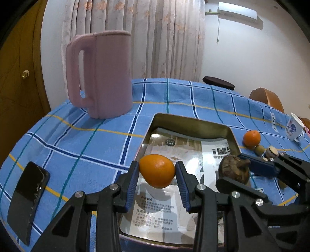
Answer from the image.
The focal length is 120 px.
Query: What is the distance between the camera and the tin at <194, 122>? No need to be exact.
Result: 21 centimetres
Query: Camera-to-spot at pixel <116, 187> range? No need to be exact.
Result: 8 centimetres
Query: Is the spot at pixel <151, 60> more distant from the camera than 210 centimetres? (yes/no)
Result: No
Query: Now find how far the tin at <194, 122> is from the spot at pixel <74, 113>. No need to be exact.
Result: 30 centimetres
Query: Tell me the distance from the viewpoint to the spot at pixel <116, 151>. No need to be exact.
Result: 19 centimetres
